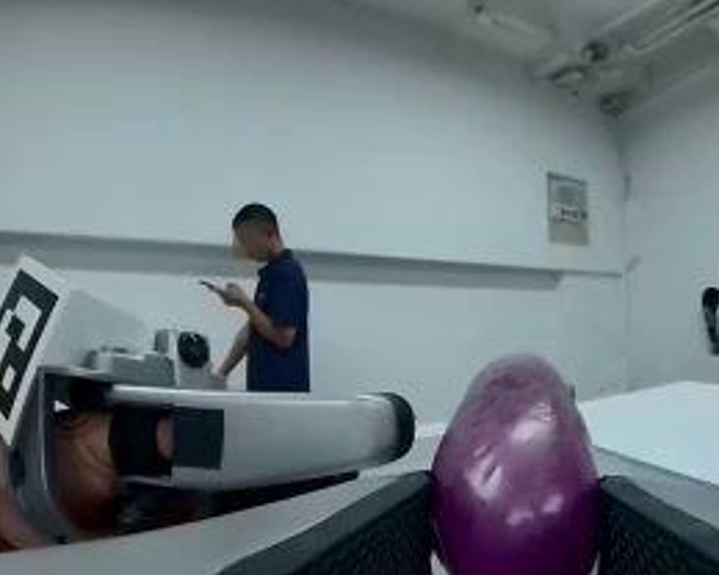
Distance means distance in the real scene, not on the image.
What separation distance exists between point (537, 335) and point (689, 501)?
3.01 m

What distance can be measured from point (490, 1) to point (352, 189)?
157.5 centimetres

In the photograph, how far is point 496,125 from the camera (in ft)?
9.43

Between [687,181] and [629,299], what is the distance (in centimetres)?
118.8

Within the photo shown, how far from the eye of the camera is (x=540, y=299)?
2964 millimetres

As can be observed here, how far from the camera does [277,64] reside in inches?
97.17

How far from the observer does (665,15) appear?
2083 millimetres

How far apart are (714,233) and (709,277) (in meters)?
0.35

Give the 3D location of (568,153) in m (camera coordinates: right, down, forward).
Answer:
(1.679, -1.144, 3.064)

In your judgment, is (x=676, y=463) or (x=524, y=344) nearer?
(x=676, y=463)

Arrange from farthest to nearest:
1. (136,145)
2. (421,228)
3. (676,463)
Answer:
(421,228) > (136,145) > (676,463)

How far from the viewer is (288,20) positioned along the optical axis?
2.49 metres

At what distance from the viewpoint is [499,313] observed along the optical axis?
2860 mm

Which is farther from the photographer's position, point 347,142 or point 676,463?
point 347,142

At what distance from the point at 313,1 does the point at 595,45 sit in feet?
6.27

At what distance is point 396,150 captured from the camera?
266.1 cm

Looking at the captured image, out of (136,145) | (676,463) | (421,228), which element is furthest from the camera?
(421,228)

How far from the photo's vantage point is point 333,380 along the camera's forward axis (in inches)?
100.36

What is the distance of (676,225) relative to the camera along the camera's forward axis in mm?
2663

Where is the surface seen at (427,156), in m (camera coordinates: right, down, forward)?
(0.420, -0.880, 2.715)

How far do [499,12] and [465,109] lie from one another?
2.360 feet

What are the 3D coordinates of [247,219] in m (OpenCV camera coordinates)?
(-0.491, -0.288, 1.888)

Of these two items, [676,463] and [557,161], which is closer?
[676,463]
